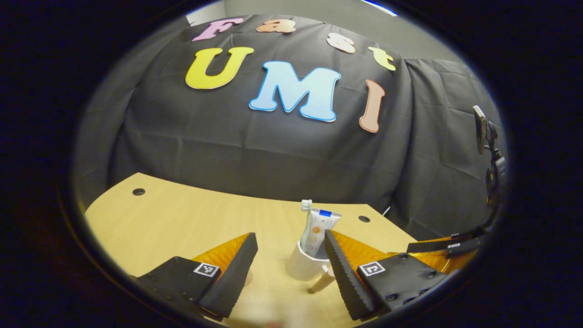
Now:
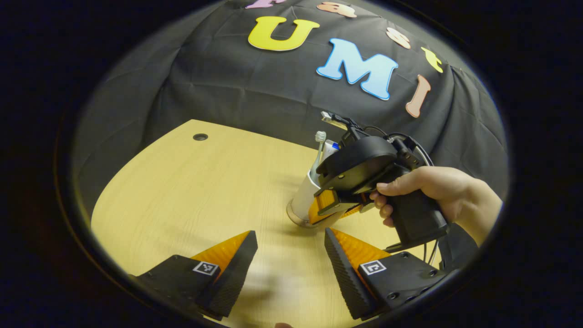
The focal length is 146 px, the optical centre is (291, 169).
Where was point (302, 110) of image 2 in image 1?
[237, 155]
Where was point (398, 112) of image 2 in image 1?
[351, 131]
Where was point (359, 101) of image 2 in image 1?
[300, 131]
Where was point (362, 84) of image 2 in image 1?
[301, 108]
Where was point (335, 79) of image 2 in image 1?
[270, 111]
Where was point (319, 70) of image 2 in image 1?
[251, 104]
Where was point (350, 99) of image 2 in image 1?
[289, 131]
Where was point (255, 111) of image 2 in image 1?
[193, 161]
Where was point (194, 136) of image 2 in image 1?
[133, 191]
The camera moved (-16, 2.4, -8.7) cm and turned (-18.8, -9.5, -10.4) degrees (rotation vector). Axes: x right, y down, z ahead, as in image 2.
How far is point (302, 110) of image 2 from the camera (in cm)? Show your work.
Same point in image 1: (237, 155)
Lens distortion: too large to triangulate
Estimated depth ≈ 69.9 cm
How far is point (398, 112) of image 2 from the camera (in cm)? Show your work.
Same point in image 1: (351, 131)
Lens distortion: too large to triangulate
Estimated depth ≈ 66.8 cm
